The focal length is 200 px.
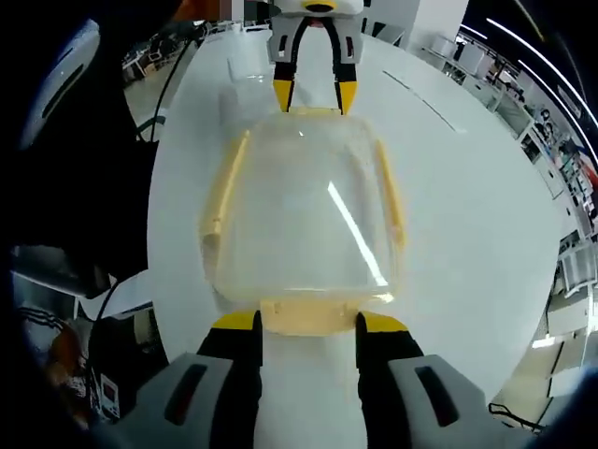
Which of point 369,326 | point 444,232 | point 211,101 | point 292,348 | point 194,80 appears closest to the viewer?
point 369,326

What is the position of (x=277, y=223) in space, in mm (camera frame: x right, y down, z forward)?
(-29, -4, 170)

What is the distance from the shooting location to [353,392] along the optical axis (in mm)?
130

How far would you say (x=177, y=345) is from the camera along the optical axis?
13.4 cm

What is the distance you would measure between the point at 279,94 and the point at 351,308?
0.739ft

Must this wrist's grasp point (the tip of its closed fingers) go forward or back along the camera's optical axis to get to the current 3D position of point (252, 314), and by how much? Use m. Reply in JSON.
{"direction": "back", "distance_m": 0.030}

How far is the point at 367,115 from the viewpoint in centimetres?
29.0

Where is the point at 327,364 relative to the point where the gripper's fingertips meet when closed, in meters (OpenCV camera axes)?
(0.004, 0.065, 0.015)

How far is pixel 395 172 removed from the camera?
0.24m

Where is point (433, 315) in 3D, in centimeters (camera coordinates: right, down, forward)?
(13.0, 9.3, 16.3)

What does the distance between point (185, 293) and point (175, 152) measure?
209 millimetres

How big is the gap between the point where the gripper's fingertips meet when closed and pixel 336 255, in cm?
4.7

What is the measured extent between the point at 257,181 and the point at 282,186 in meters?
0.03

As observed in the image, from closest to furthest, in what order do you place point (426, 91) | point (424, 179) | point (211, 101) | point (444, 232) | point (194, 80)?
point (444, 232), point (424, 179), point (211, 101), point (194, 80), point (426, 91)

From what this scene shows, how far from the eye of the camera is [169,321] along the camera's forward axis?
5.61 inches

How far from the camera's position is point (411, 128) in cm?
29.1

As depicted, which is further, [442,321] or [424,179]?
[424,179]

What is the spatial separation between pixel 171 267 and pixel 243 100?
0.30 meters

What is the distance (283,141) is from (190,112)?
0.24m

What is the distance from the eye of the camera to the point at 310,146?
21.4cm

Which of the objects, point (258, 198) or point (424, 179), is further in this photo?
point (424, 179)

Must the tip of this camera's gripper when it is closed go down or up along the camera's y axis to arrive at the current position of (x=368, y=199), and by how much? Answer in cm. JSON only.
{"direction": "up", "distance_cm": 8.2}

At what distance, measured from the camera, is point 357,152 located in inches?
8.37

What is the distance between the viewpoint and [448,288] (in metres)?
0.18

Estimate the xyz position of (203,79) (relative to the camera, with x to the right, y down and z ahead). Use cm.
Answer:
(-28.6, -39.7, 35.5)

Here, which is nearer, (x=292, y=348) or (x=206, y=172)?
(x=292, y=348)

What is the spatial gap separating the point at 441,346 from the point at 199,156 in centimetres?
38.0
